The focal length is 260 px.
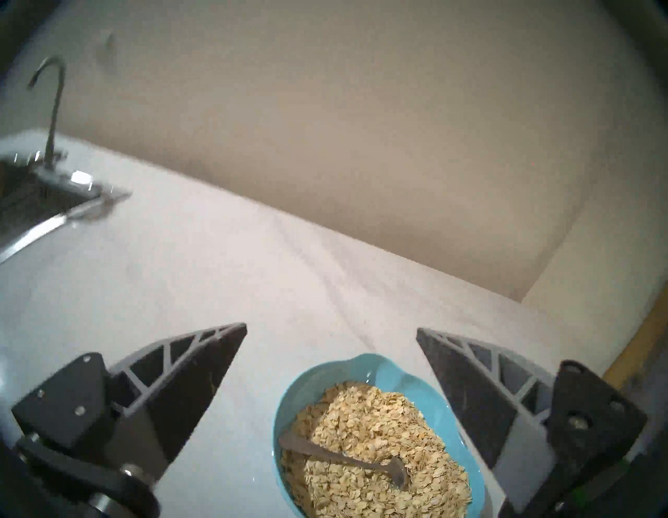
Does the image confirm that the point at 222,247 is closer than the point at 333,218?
Yes

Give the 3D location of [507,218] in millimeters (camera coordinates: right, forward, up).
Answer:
(796, 1080, 191)

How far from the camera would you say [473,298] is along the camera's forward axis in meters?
0.865

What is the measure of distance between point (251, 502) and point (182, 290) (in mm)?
306

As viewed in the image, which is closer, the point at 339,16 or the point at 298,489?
the point at 298,489

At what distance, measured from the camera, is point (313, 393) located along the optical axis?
28.2 cm

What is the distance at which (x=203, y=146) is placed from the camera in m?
0.906

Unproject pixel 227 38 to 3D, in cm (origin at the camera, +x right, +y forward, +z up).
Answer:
(-36.7, 73.5, 76.6)

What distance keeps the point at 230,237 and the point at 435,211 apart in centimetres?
83.7

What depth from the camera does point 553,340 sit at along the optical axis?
32.15 inches

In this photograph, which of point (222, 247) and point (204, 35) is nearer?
point (222, 247)

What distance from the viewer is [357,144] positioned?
36.28 inches

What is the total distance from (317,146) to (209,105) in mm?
426

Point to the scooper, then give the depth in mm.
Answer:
(339, 459), 231 mm

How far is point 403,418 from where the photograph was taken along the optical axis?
0.296 metres

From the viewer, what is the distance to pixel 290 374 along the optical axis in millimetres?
325

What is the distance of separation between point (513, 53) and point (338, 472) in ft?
4.312

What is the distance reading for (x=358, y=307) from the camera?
1.750 feet
